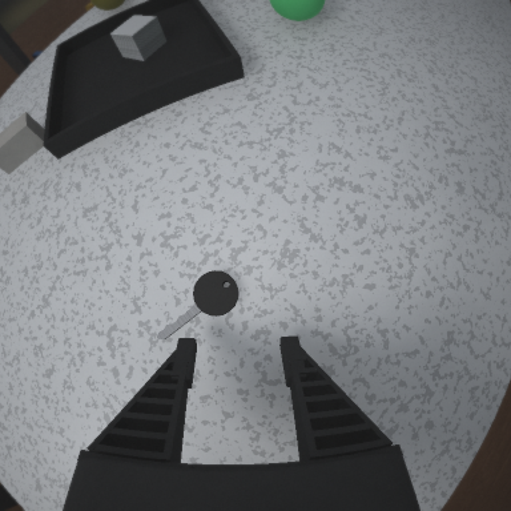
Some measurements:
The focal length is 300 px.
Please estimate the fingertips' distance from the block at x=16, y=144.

Around 27 cm, I'd say.

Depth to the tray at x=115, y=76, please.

It's 25 cm away.

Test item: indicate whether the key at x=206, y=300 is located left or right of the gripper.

Easy: left.

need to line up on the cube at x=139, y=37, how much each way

Slide 9 cm to the left and 19 cm up.

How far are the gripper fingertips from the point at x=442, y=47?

Approximately 35 cm.

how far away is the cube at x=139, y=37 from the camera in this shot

About 22 cm.

